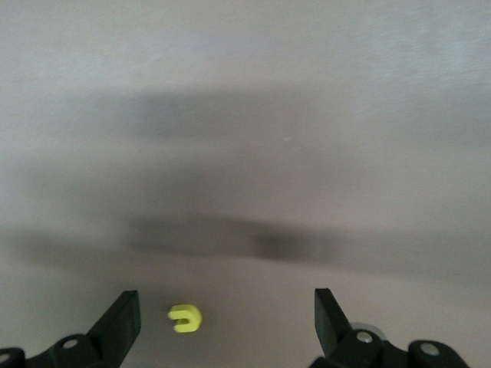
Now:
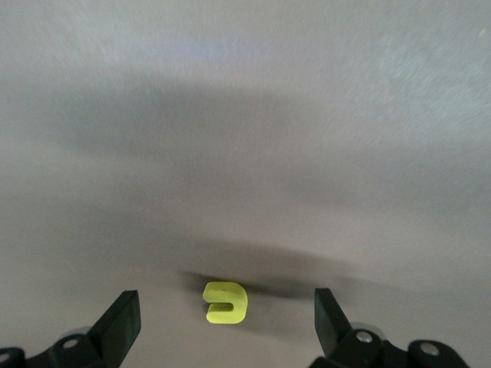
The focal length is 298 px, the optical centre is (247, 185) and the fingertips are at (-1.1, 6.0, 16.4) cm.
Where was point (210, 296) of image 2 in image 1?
[174, 315]
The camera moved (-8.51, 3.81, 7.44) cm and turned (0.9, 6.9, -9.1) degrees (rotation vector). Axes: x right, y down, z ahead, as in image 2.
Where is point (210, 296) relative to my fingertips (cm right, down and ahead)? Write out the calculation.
Same point in image 1: (174, 315)
Lens distortion: small
Corrected for the turn = (174, 315) rotated by (-0.9, -6.9, 9.1) degrees = (113, 309)
Disparity in x = 113 - 210 = -97 px
Pixels from centre = 113 - 247 = -134 px
Depth = (focal length * move right - pixels from centre * move ahead) / disparity = (298 * (-8.51) - (-134) * 7.44) / (-97) = (-2535.98 - (-996.96)) / (-97) = -1539.02 / (-97) = 15.9 cm
Right of the camera = (x - centre x) * depth / focal length = (210 - 247) * 15.9 / 298 = -2.0 cm
Down from the camera = (y - centre y) * depth / focal length = (296 - 185) * 15.9 / 298 = 5.9 cm
Offset = (right, down, depth) - fingertips = (-2.0, 5.9, 15.9) - (-1.1, 6.0, 16.4) = (-0.9, -0.1, -0.5) cm
Between the fingers? yes
